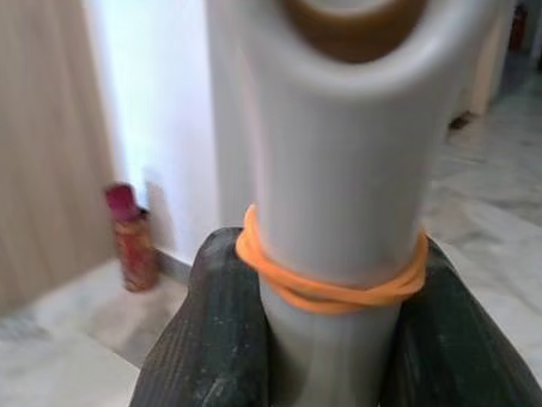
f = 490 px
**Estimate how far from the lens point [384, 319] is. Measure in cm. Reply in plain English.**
Seen from the camera, point [384, 319] lies at a depth of 6.2 cm.

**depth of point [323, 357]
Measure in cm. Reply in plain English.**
Point [323, 357] appears at a camera distance of 6.7 cm.

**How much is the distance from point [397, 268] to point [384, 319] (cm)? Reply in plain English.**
Point [397, 268] and point [384, 319] are 0.8 cm apart.

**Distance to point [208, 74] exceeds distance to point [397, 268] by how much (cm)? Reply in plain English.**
Point [208, 74] sits deeper in the scene than point [397, 268], by 97.5 cm.

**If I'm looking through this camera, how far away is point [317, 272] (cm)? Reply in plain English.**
From the lens, point [317, 272] is about 6.0 cm away.

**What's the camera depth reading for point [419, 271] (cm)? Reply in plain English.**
The z-distance from the camera to point [419, 271] is 6.1 cm.

